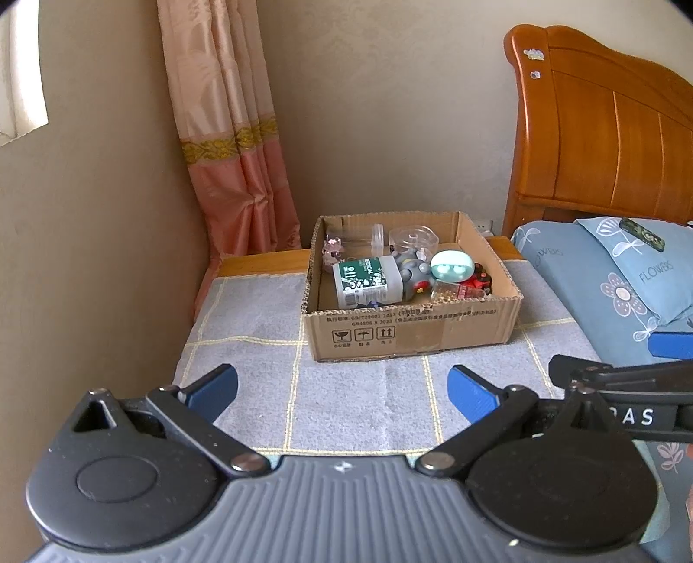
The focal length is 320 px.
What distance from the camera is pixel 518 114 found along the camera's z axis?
0.752m

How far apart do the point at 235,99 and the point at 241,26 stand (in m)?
0.188

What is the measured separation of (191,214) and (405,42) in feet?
2.529

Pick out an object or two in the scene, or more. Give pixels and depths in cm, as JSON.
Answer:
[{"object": "grey checked cloth", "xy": [360, 399], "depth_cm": 30.9}, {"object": "grey toy", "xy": [414, 269], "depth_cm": 40.1}, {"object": "white-green bottle", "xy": [366, 282], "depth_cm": 37.5}, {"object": "cardboard box", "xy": [412, 336], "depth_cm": 32.2}, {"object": "mint oval case", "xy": [453, 265], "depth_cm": 39.0}, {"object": "pink curtain", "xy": [234, 173], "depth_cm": 66.3}]

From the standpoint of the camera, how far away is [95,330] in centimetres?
42.7

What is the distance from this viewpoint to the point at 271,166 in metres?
0.783

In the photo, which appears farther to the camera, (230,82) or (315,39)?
(315,39)

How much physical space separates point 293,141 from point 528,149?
701 millimetres

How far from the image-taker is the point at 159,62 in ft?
1.558

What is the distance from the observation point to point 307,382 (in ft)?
1.080

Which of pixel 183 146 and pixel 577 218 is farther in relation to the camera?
pixel 577 218

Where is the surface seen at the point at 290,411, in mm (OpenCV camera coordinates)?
(-52, 127, 304)

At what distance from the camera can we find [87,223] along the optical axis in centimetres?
40.7

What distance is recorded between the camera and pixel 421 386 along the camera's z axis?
1.031ft

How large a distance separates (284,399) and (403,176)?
856 mm

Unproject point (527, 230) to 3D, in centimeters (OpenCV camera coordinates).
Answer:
(52.3, -15.6, 77.5)

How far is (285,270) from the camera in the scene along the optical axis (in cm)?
50.2

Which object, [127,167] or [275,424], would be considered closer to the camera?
[275,424]
